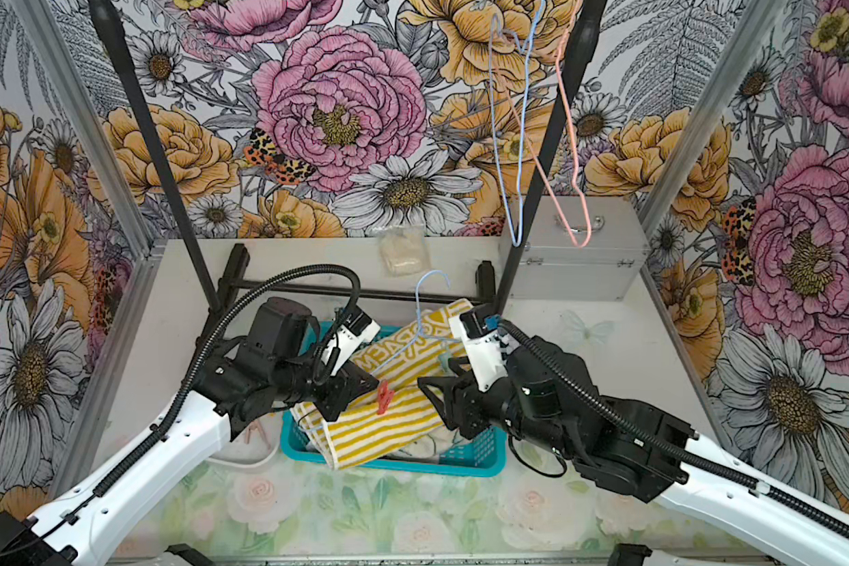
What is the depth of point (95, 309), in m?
1.08
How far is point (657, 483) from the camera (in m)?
0.46
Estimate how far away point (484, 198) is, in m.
1.18
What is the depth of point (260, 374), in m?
0.60
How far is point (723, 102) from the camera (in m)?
0.97
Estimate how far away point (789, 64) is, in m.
0.83
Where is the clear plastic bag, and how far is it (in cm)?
(404, 250), 119.6 cm
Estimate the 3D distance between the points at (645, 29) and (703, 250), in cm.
44.4
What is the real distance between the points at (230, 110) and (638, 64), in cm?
77.1
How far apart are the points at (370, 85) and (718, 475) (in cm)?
81.3
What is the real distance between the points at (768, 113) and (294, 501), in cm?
101.8
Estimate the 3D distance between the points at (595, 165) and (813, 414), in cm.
59.4
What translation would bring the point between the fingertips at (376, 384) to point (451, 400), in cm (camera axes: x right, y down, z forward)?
8.4, -1.1, -16.5
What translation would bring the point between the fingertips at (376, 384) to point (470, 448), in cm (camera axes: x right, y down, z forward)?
16.5, 13.8, 14.4
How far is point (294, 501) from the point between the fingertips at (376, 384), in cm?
26.5
